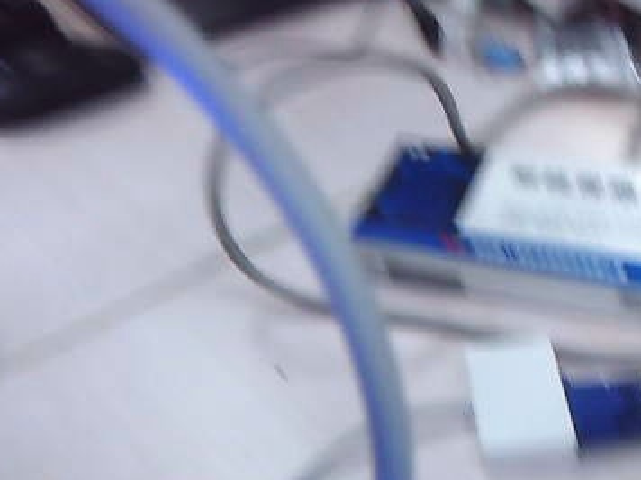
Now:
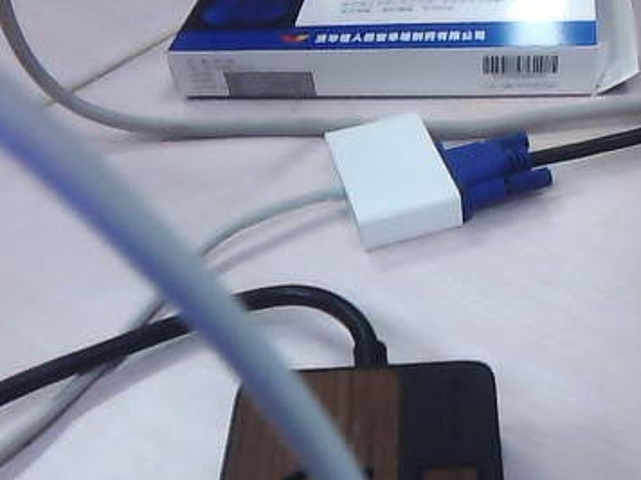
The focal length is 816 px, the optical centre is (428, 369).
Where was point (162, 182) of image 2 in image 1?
[316, 358]
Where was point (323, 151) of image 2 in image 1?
[461, 358]
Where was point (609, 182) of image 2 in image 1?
out of view
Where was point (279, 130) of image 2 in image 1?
[424, 323]
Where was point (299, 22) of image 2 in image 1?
[458, 221]
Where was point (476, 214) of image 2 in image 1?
[587, 449]
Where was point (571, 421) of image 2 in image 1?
out of view
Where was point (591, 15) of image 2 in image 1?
out of view
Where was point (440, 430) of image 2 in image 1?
out of view
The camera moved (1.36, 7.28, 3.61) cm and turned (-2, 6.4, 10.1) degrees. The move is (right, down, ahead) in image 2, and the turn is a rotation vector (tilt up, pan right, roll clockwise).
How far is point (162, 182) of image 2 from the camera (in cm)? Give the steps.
Match in image 1: (316, 358)
Lens distortion: small
With the camera's turn undone = (316, 358) rotated by (2, -6.4, -10.1) degrees = (219, 357)
Disparity in y = 357 - 182 = 175 px
Pixels from centre = 357 - 369 = -12 px
Depth = (focal length · move down - pixels from centre · move ahead) / disparity = (816 · 7.28 - (-12) · 3.61) / 175 = (5940.48 - (-43.32)) / 175 = 5983.8 / 175 = 34.2 cm
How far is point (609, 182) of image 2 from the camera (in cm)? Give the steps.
Match in image 1: out of view, so can't triangulate
Depth ≈ 32.3 cm
